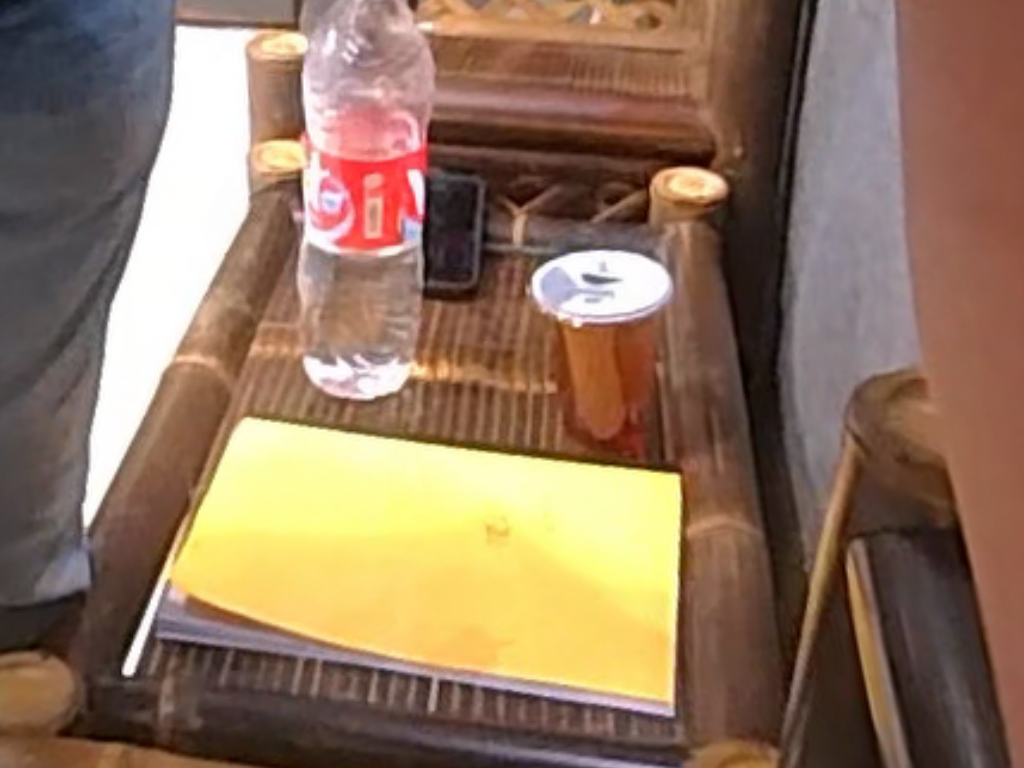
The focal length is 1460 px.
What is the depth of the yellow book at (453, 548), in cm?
90.1
